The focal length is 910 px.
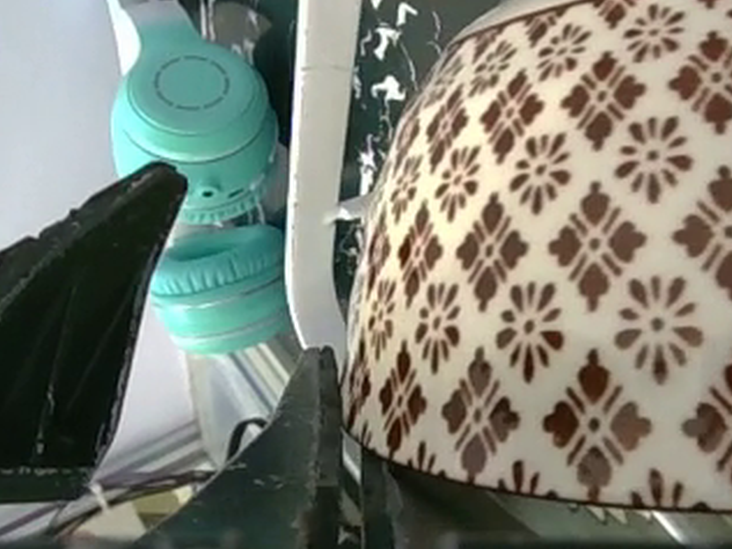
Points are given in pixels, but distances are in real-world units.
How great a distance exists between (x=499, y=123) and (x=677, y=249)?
0.028 metres

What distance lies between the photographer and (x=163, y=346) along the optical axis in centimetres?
78.9

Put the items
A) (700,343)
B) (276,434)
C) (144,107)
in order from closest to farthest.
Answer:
(700,343) < (276,434) < (144,107)

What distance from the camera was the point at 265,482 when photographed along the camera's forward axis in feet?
0.296

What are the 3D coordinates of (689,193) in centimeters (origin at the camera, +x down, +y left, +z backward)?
(-0.7, -2.9, -8.2)

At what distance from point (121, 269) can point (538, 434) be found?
0.535ft

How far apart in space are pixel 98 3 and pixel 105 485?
1.537 feet

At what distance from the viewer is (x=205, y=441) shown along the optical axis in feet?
2.853

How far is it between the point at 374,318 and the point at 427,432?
2.1cm

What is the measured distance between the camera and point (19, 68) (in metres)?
0.540

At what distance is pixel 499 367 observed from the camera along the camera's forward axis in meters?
0.089

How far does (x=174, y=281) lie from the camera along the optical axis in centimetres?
45.5

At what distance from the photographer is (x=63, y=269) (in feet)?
0.690

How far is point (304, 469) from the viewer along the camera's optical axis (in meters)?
0.095

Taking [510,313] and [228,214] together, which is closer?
[510,313]

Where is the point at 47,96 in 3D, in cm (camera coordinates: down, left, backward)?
(-11.2, 20.0, -56.5)

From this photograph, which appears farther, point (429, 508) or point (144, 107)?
point (144, 107)

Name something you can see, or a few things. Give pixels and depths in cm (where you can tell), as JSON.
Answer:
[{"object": "rack wires", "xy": [332, 17]}, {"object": "beige patterned bowl", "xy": [726, 202], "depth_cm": 8.1}]
